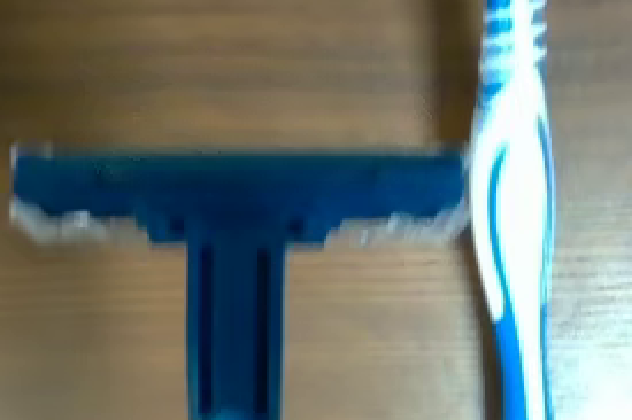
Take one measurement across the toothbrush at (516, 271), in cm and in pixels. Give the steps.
Actual size ~ 1.4 cm
Edge pixels: (481, 273), (548, 270)
Size in pixels = sqrt((548 - 481)**2 + (273 - 270)**2) = 67 px
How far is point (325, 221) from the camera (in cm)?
7.5
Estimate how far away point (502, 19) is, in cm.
12.8
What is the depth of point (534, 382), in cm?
16.0
